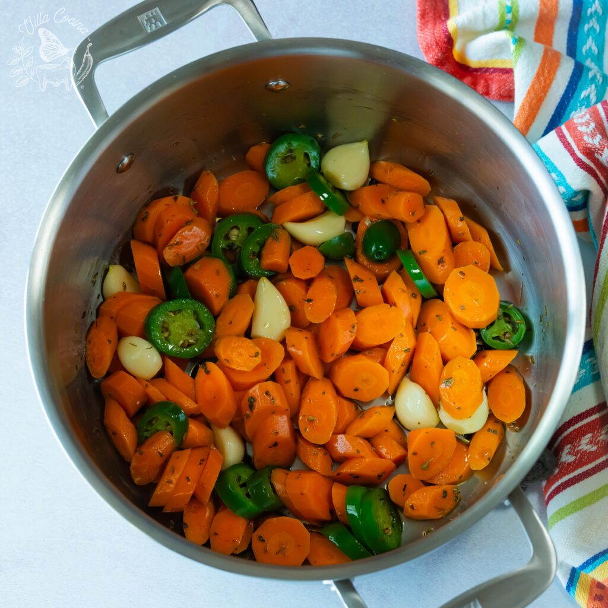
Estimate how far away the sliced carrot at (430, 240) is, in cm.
54.7
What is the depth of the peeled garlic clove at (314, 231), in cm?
55.7
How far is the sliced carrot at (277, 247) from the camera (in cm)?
54.7
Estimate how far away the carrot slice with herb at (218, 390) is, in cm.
52.4
